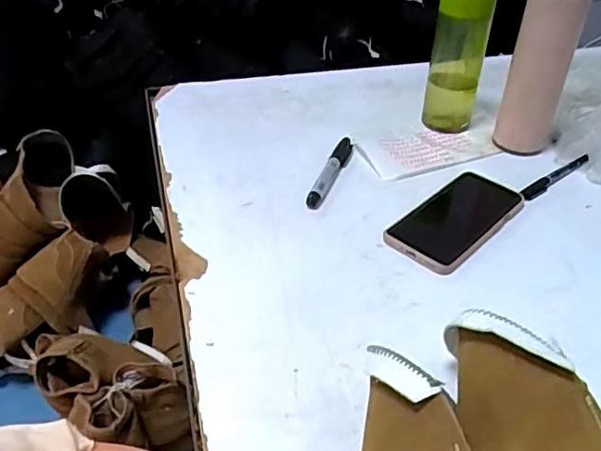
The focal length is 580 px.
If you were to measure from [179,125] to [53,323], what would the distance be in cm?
72.6

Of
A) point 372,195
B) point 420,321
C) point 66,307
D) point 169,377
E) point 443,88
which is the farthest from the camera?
point 66,307

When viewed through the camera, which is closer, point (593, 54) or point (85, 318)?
point (593, 54)

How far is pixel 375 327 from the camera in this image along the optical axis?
1.613 ft

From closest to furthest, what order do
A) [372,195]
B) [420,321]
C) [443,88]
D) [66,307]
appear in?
[420,321] < [372,195] < [443,88] < [66,307]

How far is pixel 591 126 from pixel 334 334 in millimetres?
426

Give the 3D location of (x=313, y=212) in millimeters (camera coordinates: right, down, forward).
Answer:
(15, -14, 620)

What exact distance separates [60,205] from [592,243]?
4.143 ft

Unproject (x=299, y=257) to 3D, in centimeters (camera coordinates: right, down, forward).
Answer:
(-0.1, 3.1, 55.9)

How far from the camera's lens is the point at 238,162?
2.261ft

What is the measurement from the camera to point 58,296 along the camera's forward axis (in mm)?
1295

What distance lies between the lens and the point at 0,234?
135.1cm

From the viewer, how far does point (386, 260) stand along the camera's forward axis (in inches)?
22.14

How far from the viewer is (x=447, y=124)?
789 millimetres

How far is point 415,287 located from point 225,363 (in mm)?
190

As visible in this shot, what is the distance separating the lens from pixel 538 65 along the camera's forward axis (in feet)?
2.230

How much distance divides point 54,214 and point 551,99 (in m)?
1.186

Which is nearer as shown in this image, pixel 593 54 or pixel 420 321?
pixel 420 321

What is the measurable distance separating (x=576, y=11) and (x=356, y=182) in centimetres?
30.6

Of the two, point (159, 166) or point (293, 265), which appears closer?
point (293, 265)

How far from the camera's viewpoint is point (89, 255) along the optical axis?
4.522ft

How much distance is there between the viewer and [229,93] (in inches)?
33.70

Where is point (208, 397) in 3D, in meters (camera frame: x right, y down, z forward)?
(-0.068, 0.128, 0.433)
